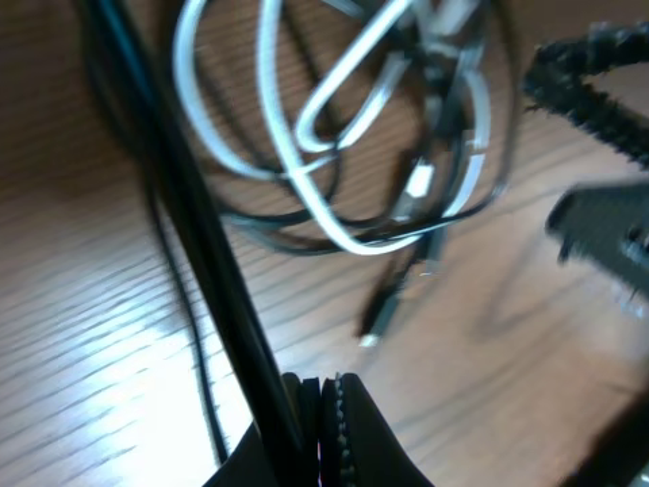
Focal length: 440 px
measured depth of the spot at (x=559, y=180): 249 mm
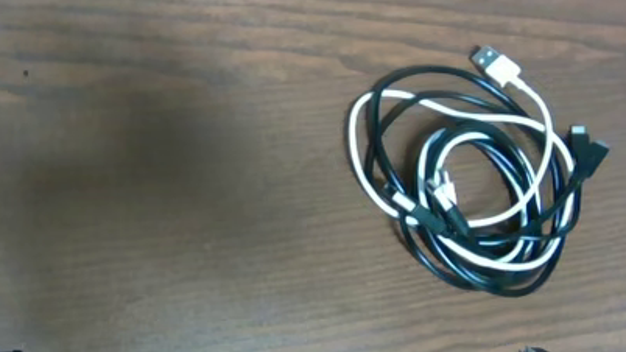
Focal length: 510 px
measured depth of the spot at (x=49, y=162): 226 mm
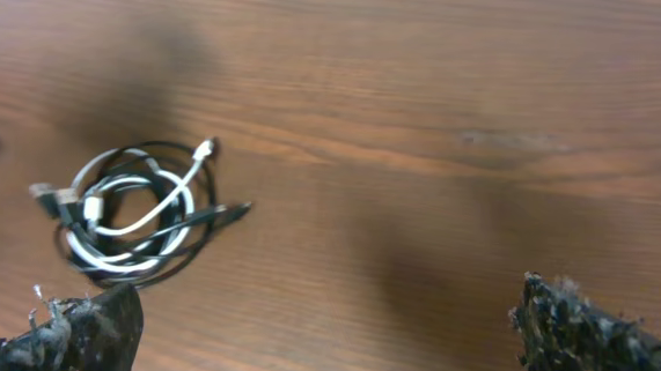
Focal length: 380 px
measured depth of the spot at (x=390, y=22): 397 mm
